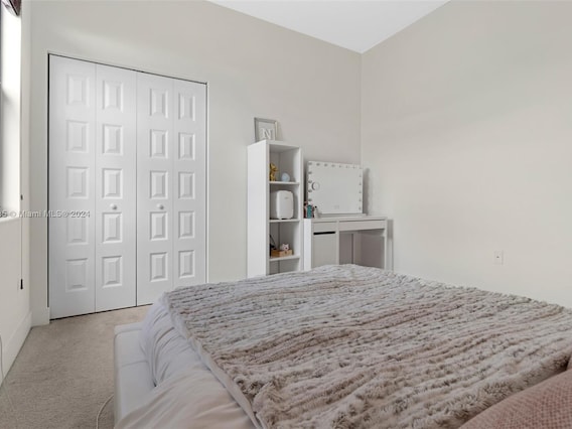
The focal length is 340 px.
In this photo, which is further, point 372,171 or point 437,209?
point 372,171

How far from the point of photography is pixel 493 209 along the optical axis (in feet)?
9.34

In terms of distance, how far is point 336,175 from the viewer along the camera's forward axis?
3765 mm

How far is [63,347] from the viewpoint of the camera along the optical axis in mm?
2097

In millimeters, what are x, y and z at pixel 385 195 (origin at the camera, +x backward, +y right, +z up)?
(-3872, 1135, 213)

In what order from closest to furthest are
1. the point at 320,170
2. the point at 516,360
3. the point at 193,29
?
the point at 516,360 → the point at 193,29 → the point at 320,170

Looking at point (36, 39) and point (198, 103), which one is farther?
point (198, 103)

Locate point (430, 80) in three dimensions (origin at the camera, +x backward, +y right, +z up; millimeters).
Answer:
(-3367, 1436, 1336)

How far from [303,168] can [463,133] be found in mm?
1527

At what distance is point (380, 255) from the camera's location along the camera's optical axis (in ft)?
12.4

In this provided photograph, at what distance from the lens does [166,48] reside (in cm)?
299

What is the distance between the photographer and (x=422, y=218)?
3.45m

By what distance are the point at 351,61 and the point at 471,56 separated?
1457 mm

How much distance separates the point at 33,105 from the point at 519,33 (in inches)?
149

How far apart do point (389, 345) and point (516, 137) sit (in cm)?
257

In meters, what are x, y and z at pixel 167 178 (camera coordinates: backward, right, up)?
(-3.02, -1.06, 0.32)

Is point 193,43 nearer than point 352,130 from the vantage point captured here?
Yes

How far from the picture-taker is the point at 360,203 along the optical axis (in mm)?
3906

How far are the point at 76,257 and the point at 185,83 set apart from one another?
1769 millimetres

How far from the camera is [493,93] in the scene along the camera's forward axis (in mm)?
2844

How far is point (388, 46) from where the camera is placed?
381 centimetres

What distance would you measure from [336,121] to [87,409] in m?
3.49

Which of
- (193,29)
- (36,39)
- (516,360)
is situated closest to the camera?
(516,360)
